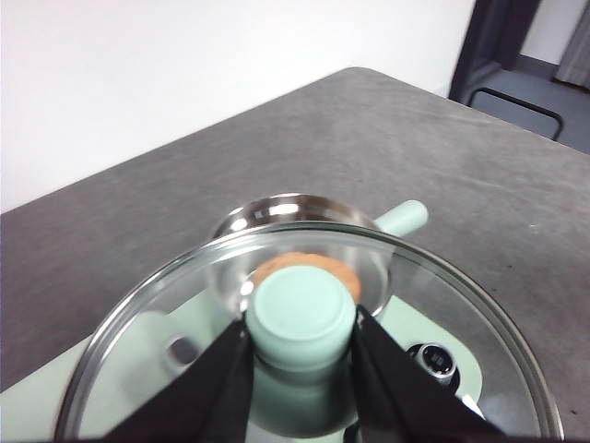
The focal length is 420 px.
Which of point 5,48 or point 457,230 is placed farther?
point 457,230

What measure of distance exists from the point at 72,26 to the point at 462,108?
711mm

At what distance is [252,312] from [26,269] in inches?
19.42

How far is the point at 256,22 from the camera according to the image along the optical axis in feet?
2.400

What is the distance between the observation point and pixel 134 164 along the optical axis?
25.83 inches

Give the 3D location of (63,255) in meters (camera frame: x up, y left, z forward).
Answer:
(-0.040, 0.290, 0.511)

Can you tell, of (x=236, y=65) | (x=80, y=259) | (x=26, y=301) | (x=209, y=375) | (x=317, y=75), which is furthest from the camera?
(x=317, y=75)

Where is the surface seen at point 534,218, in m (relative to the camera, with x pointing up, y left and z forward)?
(0.005, -0.343, 0.621)

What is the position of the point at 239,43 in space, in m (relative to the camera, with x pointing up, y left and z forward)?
(0.306, 0.108, 0.723)

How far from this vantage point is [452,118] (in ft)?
2.737

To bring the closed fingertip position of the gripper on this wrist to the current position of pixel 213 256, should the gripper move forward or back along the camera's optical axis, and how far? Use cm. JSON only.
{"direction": "forward", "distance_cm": 5.8}

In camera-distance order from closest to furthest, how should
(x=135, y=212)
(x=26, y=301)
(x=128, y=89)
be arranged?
(x=26, y=301) → (x=135, y=212) → (x=128, y=89)

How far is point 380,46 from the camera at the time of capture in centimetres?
106.3

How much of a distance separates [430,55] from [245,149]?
2.839 ft

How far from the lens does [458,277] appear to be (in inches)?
6.62

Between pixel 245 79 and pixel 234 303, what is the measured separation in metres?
0.669

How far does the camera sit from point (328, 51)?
0.916 m

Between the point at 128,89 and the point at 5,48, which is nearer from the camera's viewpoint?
the point at 5,48

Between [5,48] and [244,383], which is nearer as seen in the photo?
[244,383]

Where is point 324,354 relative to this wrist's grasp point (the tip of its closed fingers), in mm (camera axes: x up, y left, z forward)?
(-3, -5, -20)

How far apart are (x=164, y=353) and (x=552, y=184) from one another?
2.330ft

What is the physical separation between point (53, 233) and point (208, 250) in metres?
0.449

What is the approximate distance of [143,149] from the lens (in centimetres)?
68.1

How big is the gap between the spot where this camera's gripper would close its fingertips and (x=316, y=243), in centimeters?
7.1

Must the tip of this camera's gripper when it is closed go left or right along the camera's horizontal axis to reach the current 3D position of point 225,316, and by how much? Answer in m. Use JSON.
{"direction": "left", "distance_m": 0.033}

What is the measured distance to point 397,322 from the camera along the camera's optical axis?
384mm

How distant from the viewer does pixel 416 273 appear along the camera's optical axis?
176 millimetres
